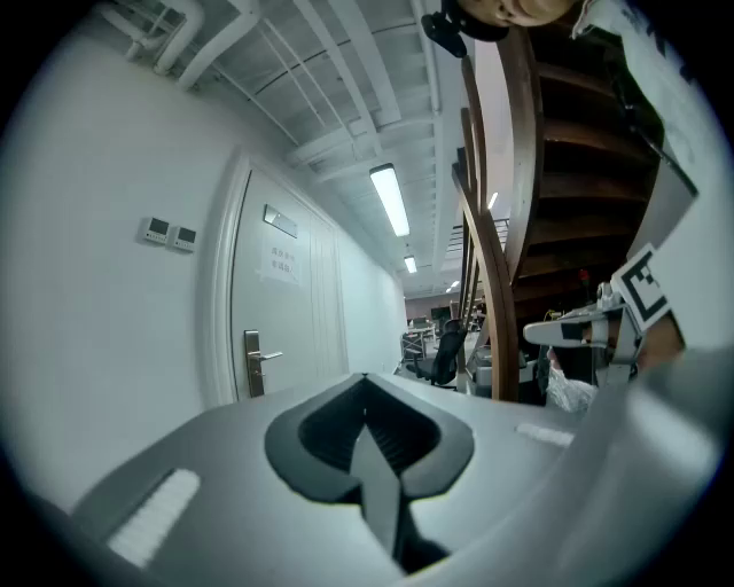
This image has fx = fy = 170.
Question: The spot at x=319, y=198 vs the spot at x=286, y=211, which is nearer the lens?
A) the spot at x=286, y=211
B) the spot at x=319, y=198
Answer: A) the spot at x=286, y=211

Question: Can you tell me whether the spot at x=268, y=367 or the spot at x=445, y=178 is closer to the camera?
A) the spot at x=268, y=367
B) the spot at x=445, y=178
Answer: A) the spot at x=268, y=367

Question: Distance of the spot at x=357, y=212 from camera < 5 meters?
A) Yes
B) No
Answer: A) Yes

Question: Please verify whether the lens is less than 0.6 meters from the spot at x=477, y=281.
A) Yes
B) No
Answer: B) No

